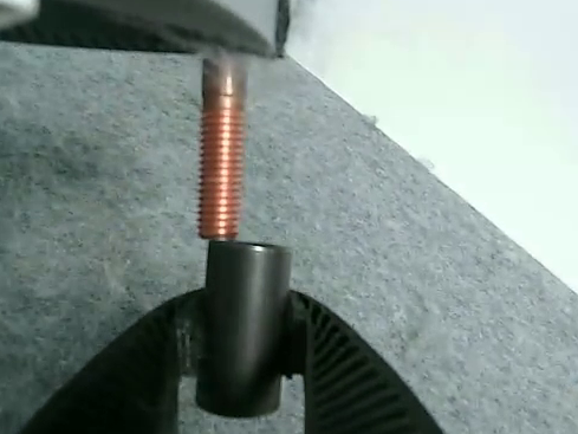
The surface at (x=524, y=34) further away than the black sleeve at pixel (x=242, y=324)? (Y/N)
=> Y
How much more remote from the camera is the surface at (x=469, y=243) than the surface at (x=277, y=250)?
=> That's about 0.278 m.
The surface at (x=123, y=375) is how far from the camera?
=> The depth is 0.092 m.
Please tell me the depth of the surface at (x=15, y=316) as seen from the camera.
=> The depth is 0.188 m.
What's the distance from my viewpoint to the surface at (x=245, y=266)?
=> Approximately 0.111 m.
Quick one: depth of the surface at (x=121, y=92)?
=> The depth is 0.323 m.
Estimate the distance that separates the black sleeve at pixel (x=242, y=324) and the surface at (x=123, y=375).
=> About 0.027 m apart.
